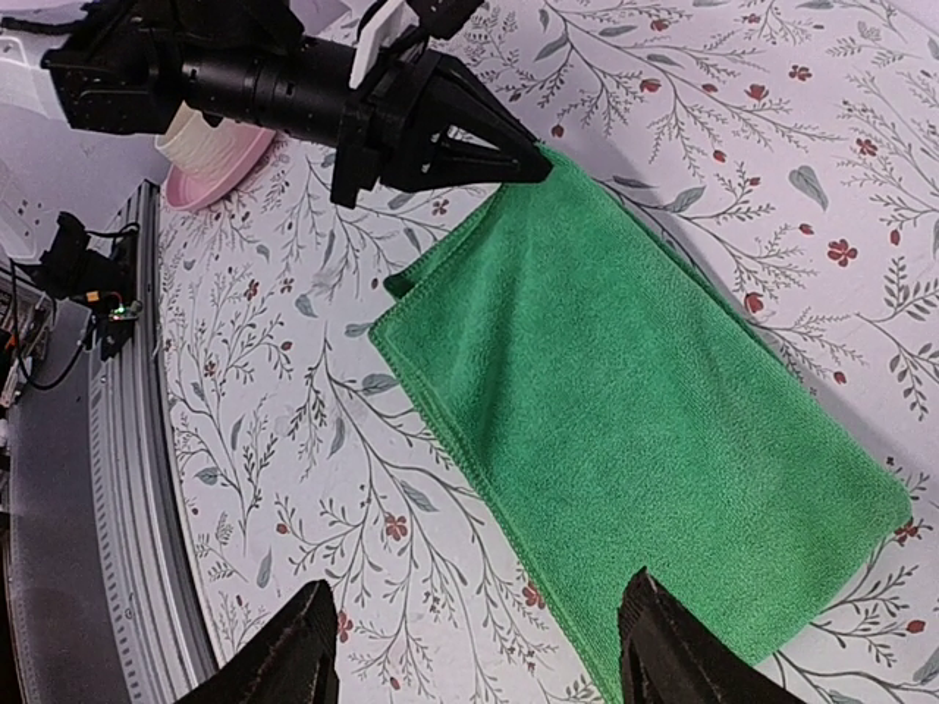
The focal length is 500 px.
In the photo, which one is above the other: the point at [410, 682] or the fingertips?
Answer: In the photo, the fingertips are above the point at [410, 682].
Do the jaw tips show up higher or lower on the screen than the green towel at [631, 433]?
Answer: The jaw tips are lower in the image.
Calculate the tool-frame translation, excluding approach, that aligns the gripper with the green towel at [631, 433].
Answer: It's 7.2 centimetres to the right and 4.0 centimetres down in the gripper's frame.
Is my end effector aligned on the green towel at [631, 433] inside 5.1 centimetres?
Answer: no
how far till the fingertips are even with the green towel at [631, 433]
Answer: 11.8 centimetres along the approach axis.
